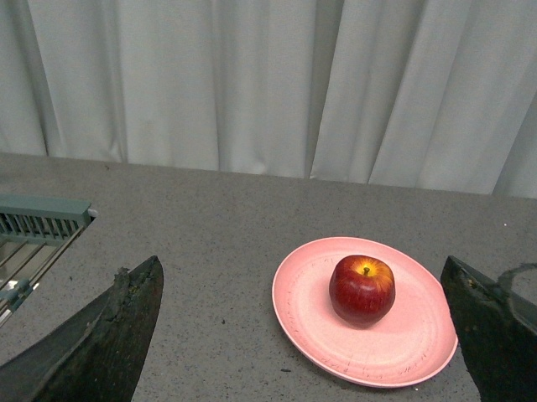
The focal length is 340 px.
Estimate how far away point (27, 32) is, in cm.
64.1
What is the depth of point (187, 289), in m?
0.45
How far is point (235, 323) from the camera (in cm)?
40.9
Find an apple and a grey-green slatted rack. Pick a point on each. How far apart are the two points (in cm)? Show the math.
Apple: pixel (361, 290), depth ≈ 36.9 cm
Grey-green slatted rack: pixel (42, 219), depth ≈ 61.2 cm
Offset in the image plane ≈ 52.3 cm
Depth offset = 61.2 - 36.9 = 24.3 cm
Straight-line distance = √(offset in the image plane² + depth offset²) = √(52.3² + 24.3²) = 57.7 cm
